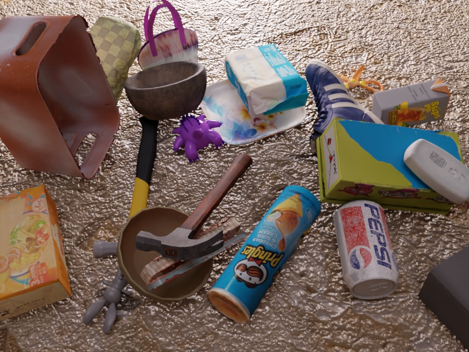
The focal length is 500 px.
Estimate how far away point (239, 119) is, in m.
0.99
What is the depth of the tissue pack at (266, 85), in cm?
97.8
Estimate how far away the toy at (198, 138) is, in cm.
94.5
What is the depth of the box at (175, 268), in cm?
74.6
